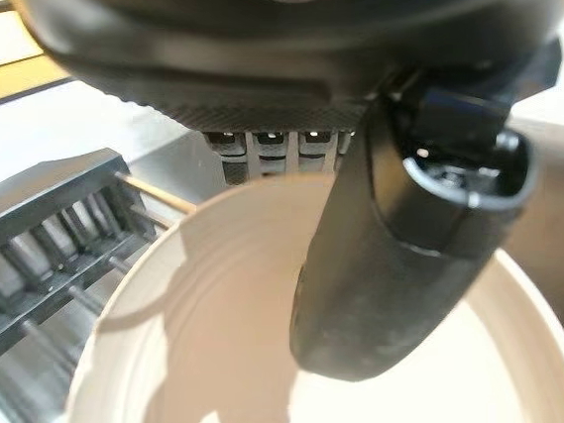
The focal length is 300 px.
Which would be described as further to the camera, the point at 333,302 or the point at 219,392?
the point at 219,392

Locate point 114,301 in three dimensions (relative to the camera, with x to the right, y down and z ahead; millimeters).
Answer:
(-72, 39, 138)

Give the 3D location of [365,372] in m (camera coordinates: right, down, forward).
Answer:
(0.023, 0.044, 0.081)

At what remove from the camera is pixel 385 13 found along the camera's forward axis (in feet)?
0.141

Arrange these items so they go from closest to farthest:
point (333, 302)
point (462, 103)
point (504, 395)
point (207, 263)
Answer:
point (462, 103) < point (333, 302) < point (504, 395) < point (207, 263)

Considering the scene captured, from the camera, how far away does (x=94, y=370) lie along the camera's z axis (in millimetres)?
129

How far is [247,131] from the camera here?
3.48 inches

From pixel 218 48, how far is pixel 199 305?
0.129m

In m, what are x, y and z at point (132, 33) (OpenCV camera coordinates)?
(-0.023, -0.028, 0.050)

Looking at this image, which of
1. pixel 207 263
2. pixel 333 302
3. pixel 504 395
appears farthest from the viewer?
pixel 207 263

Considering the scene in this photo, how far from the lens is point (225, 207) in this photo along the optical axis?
0.509 ft

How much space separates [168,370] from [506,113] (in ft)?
0.518

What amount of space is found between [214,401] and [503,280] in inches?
5.26

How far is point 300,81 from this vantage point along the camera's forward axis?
2.24 inches

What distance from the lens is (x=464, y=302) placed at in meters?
0.129

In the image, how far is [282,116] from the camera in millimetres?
75

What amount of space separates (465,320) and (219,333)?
11.3 cm

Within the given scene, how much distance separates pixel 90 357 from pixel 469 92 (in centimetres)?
15.5

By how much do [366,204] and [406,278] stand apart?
1.6 centimetres

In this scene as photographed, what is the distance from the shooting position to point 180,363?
145 millimetres

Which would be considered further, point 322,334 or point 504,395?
point 504,395

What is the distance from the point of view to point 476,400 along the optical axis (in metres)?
0.114

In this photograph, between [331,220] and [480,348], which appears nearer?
[331,220]
